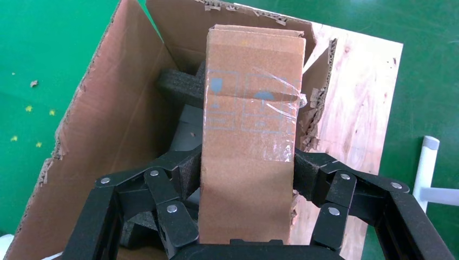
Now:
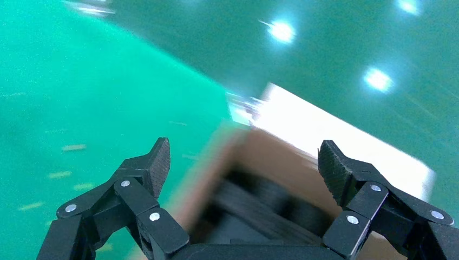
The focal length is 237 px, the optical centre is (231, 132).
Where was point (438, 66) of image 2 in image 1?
out of view
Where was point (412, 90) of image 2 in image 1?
out of view
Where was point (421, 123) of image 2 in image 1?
out of view
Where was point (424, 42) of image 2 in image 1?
out of view
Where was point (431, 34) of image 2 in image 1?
out of view
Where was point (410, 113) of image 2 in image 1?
out of view
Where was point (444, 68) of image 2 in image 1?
out of view
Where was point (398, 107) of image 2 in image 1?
out of view
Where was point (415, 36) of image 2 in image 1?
out of view
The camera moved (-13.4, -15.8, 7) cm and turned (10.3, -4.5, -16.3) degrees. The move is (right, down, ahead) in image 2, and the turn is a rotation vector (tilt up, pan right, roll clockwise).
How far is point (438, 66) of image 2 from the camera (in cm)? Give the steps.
In image 1: out of view, so can't triangulate
Depth ≈ 54.2 cm
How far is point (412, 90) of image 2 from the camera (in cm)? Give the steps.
In image 1: out of view, so can't triangulate
Depth ≈ 52.4 cm
